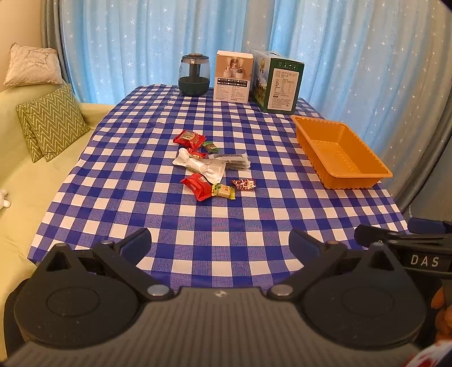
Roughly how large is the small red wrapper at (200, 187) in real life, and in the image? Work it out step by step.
Real size ≈ 5.4 cm
Endpoints: (189, 176), (209, 197)
Size in pixels = √((209 − 189)² + (197 − 176)²) = 29 px
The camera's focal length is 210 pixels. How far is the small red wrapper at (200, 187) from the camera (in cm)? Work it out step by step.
Depth = focal length × real size / size in pixels = 210 × 5.4 / 29 = 39.1 cm
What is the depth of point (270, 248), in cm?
31.7
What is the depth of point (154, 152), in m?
0.484
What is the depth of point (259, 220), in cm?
35.8
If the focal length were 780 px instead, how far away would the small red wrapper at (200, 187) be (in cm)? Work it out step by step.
Depth = focal length × real size / size in pixels = 780 × 5.4 / 29 = 145.2 cm
